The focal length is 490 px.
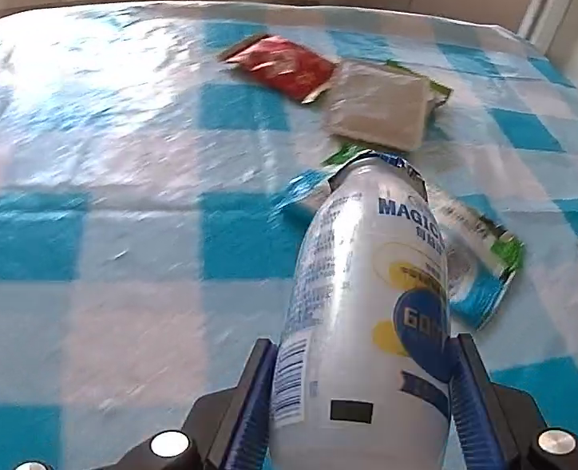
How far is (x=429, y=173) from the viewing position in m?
0.29

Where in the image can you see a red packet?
(284, 69)

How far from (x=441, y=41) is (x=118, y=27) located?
0.30 meters

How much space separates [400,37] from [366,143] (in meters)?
0.20

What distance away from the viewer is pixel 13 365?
0.540ft

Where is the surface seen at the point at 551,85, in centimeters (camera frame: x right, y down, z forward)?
(25.9, -15.2, 42.4)

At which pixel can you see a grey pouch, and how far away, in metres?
(379, 104), 0.300 metres

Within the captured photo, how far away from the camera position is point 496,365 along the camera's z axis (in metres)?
0.20

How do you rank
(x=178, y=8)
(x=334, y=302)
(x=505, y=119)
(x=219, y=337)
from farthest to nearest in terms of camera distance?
(x=178, y=8) > (x=505, y=119) > (x=219, y=337) > (x=334, y=302)

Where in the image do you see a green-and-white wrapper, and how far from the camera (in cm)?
[474, 255], 22.8 cm

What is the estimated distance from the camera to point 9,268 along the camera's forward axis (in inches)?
7.65

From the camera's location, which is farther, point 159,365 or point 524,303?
point 524,303

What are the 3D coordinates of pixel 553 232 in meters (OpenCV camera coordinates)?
(0.159, -0.001, 0.265)

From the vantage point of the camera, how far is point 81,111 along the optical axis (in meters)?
0.28

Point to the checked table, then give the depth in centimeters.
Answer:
(51, 264), 20.1 centimeters

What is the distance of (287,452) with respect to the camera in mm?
92

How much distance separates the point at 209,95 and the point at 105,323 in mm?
179

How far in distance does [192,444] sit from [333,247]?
6.0 cm

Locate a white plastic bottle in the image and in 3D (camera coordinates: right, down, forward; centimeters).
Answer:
[362,311], at (1.6, 1.6, 10.3)

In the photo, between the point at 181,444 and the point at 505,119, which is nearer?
the point at 181,444

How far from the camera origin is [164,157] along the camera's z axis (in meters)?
0.26

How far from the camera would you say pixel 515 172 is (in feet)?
1.00
